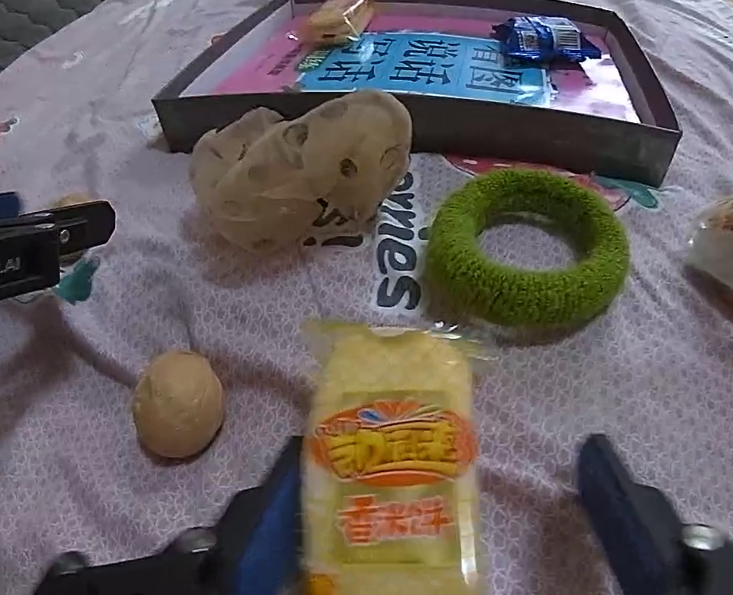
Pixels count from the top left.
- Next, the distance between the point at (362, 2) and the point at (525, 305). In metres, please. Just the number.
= 0.335
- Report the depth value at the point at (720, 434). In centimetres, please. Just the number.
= 11.7
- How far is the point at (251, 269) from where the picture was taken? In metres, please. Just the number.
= 0.188
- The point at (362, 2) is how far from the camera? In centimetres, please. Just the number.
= 35.3
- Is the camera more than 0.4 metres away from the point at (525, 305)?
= no
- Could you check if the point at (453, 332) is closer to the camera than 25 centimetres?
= yes
